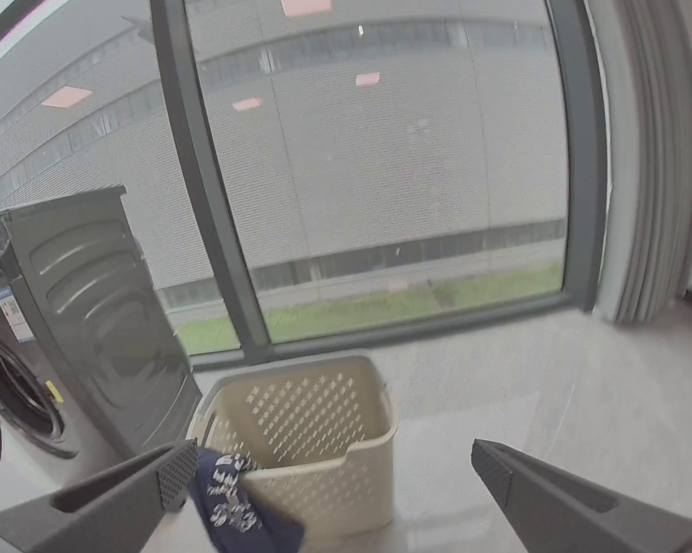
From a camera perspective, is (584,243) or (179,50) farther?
(584,243)

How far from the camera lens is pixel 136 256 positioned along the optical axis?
0.683 meters

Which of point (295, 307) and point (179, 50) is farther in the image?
point (295, 307)

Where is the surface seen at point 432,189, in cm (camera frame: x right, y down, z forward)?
(32.8, -33.4, 108.4)

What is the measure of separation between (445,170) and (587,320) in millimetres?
906

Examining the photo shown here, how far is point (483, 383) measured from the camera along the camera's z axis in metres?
0.906

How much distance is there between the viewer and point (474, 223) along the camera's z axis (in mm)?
1139

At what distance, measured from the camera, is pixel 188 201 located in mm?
1027

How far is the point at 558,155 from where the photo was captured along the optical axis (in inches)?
41.04

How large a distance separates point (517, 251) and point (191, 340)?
153.4 centimetres

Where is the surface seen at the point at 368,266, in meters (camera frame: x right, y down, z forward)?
(0.089, -0.043, 1.185)

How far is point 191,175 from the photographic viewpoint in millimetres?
871

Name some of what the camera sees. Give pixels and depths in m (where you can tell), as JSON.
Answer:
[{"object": "curtain", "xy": [654, 155]}, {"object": "garment", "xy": [242, 522], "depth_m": 0.369}]

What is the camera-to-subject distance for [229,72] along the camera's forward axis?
0.893 metres

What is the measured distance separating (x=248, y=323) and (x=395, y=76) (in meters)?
1.062

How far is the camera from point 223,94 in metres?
0.922

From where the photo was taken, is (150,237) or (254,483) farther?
(150,237)

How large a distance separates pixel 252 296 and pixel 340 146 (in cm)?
67.3
